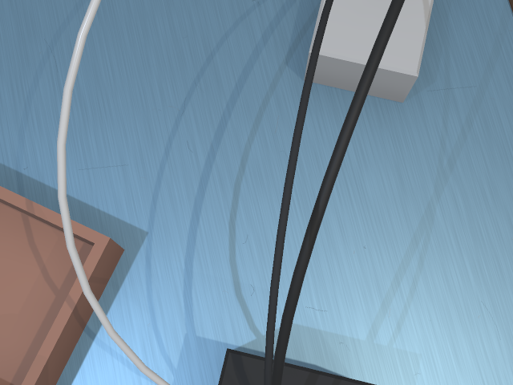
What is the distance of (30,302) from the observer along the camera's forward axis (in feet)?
1.75

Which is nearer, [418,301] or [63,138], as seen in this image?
[63,138]

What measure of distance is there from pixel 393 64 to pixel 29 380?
321 mm

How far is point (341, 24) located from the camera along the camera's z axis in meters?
0.52

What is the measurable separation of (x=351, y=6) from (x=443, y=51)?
0.324 ft

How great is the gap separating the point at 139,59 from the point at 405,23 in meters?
0.20

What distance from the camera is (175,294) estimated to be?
0.54 m

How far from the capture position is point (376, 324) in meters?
0.53

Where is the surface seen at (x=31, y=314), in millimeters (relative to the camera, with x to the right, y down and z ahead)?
(-162, 87, 532)

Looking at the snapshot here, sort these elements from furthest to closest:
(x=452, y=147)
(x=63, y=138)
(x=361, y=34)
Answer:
(x=452, y=147) > (x=361, y=34) > (x=63, y=138)

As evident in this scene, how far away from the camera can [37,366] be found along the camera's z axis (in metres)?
0.47

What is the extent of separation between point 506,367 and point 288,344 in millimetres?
156

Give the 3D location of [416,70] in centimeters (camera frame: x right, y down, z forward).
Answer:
(11.1, -8.4, 51.4)

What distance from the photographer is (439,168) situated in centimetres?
55.9

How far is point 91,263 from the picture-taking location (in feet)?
1.60

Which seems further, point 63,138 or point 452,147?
point 452,147

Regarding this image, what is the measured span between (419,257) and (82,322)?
0.25 metres

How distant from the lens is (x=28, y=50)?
0.58 m

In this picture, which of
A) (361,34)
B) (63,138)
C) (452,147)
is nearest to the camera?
(63,138)

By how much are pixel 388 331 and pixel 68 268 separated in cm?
23.6

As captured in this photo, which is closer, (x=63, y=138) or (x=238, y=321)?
(x=63, y=138)

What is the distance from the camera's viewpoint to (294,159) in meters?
0.29

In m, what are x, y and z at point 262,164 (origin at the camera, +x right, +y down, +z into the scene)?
(0.005, -0.022, 0.560)
